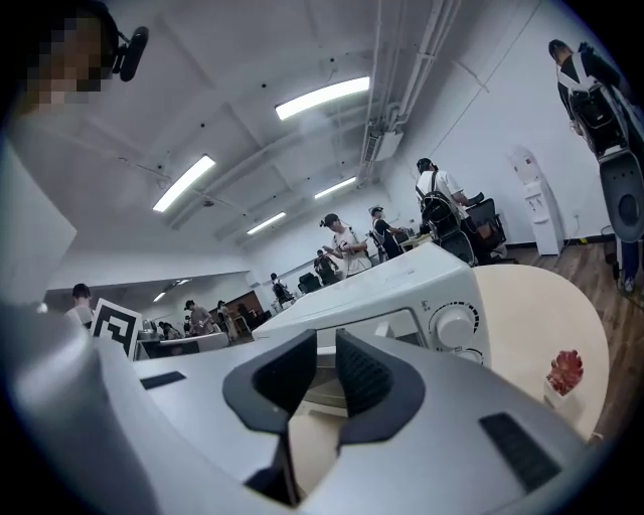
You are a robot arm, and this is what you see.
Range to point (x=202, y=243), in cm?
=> 352.1 centimetres
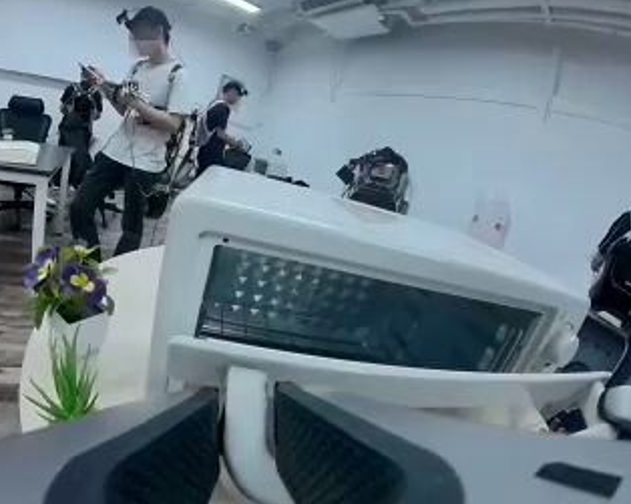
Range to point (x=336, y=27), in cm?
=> 342.5 centimetres
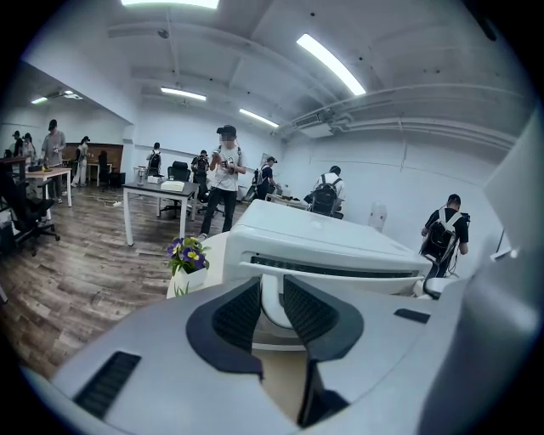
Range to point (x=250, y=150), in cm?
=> 447.7 centimetres
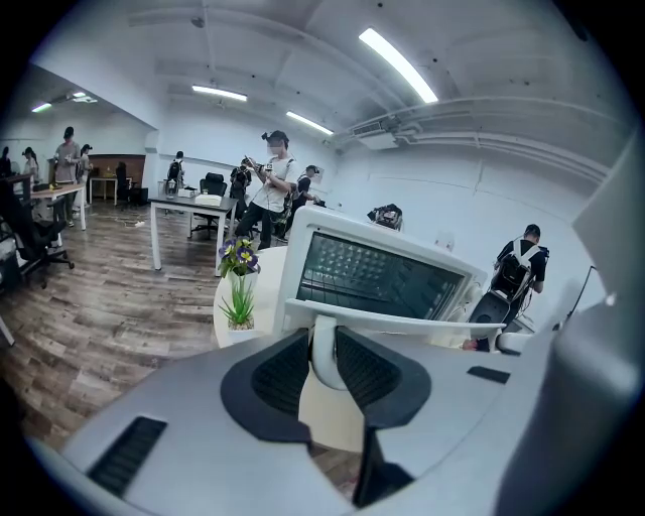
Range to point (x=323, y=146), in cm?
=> 439.7 centimetres
